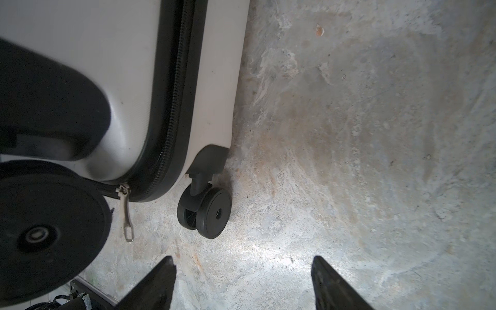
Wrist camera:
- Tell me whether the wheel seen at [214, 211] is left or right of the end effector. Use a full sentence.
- The wheel seen at [214, 211] lies to the gripper's left.
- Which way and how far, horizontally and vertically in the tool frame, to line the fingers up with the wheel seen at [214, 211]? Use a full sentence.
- To line the gripper up with the wheel seen at [214, 211] in its own frame, it should move 26 millimetres left and 45 millimetres down.
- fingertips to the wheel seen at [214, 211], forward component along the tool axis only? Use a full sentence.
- Projected onto the approach axis, the distance from the fingertips to the wheel seen at [214, 211] comes to 97 millimetres.
